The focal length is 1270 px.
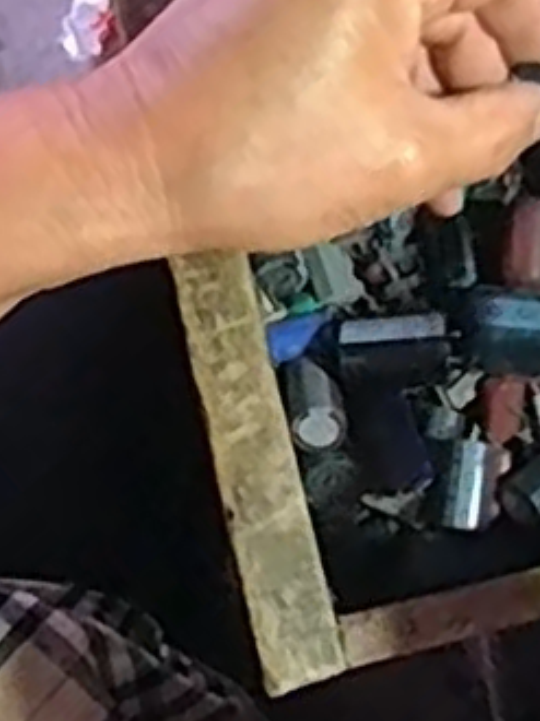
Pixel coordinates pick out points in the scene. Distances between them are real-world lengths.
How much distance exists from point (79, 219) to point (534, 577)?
14.2 cm

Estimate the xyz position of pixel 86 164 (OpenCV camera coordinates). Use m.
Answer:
(-0.041, -0.044, 0.285)

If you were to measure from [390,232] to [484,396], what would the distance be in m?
0.057

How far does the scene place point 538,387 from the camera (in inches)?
15.13

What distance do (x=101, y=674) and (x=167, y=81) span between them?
0.265 meters

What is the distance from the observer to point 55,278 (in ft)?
0.987

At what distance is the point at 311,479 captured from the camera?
365 millimetres

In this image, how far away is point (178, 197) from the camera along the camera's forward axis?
285mm

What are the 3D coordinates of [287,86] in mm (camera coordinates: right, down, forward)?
(4, -60, 277)

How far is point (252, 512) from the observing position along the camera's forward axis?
31.5 centimetres

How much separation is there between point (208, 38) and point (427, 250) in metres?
0.126

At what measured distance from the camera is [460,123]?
0.973 feet

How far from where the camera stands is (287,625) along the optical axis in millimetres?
309

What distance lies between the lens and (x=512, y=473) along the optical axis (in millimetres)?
378

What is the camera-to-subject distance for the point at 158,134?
283 millimetres

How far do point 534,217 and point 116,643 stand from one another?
24.1 centimetres

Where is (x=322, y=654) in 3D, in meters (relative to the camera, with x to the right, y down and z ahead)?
(0.013, 0.070, 0.308)

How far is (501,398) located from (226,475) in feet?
0.341
